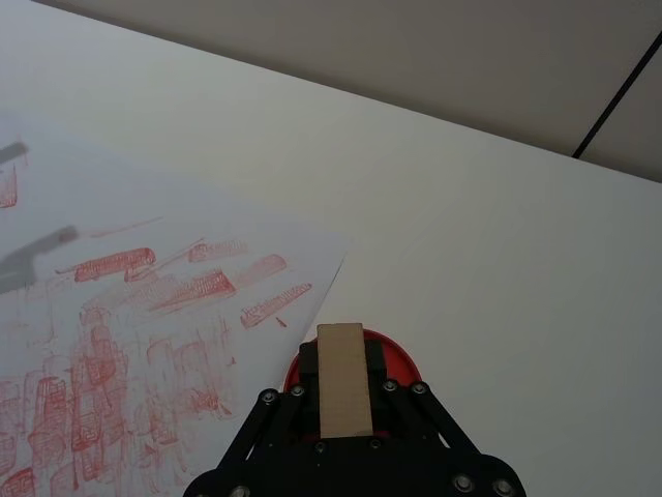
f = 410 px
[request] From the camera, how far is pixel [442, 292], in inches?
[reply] Close to 9.2 inches.
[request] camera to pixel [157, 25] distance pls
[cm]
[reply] Depth: 39.1 centimetres.
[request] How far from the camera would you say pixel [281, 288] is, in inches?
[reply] Close to 9.2 inches.
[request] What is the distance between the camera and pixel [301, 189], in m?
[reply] Approximately 0.270 metres.
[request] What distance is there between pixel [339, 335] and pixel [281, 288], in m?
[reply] Straight line: 0.080 metres.
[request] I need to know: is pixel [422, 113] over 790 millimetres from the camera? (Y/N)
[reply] N
